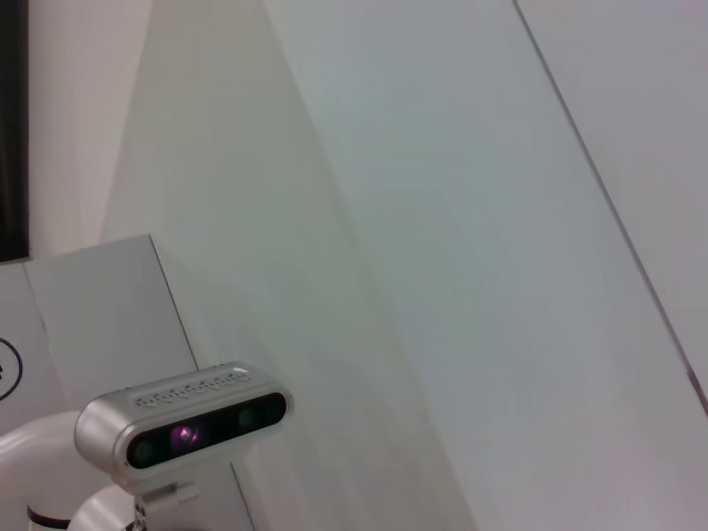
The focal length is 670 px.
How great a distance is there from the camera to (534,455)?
66.0 centimetres

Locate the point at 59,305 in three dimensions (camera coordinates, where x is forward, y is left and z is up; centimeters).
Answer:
(146.3, 65.4, -8.4)

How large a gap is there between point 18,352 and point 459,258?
1139mm

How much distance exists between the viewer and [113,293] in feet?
4.892

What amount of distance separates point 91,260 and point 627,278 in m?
1.269

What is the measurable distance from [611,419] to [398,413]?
0.318 metres

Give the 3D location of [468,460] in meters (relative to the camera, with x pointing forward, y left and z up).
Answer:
(0.742, -0.118, -0.213)

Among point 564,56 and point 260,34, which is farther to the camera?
point 260,34

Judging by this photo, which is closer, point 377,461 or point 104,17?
point 377,461

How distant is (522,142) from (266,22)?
1.509ft

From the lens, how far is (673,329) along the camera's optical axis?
19.20 inches

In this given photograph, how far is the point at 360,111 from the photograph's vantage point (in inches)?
29.17

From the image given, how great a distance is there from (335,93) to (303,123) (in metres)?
0.093

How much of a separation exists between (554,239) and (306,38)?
408 millimetres

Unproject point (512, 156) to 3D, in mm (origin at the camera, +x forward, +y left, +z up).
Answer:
(574, -129, 95)

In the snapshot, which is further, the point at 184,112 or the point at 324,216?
the point at 184,112

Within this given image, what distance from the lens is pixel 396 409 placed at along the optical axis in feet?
2.760

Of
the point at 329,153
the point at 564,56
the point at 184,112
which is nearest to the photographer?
the point at 564,56

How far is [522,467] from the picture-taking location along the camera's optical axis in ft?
2.214

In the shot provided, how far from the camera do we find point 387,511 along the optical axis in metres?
0.914

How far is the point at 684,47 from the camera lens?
43.1 centimetres

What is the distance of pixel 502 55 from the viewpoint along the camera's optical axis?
55.5 centimetres

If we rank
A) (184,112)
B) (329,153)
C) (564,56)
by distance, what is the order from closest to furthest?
(564,56), (329,153), (184,112)
